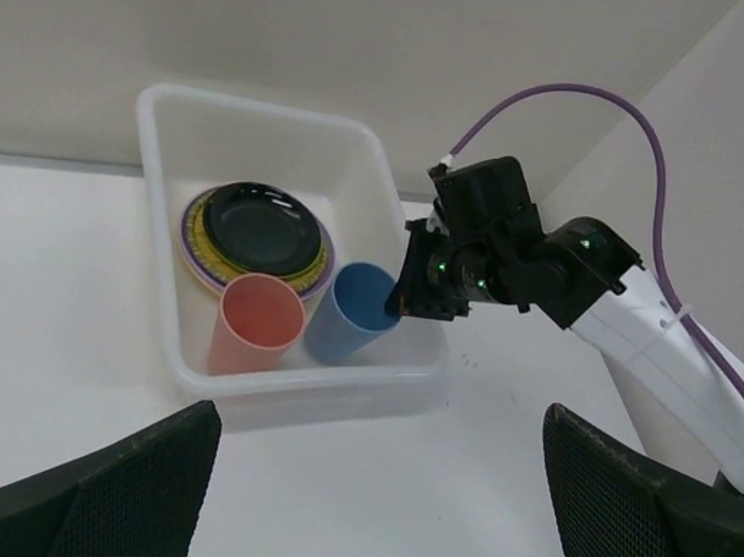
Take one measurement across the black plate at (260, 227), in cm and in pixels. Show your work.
True size ≈ 14.8 cm
Edge pixels: (204, 218), (321, 239)
Apparent size = √((321 − 204)² + (239 − 218)²) = 119 px
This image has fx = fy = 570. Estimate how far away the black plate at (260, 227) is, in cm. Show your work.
Depth = focal length × true size ÷ apparent size = 570 × 14.8 ÷ 119 = 70.9 cm
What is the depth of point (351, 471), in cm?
67.3
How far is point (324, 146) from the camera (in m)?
0.788
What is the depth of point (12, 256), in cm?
60.7
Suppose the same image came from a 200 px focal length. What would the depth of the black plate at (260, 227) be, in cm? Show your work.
Depth = focal length × true size ÷ apparent size = 200 × 14.8 ÷ 119 = 24.9 cm
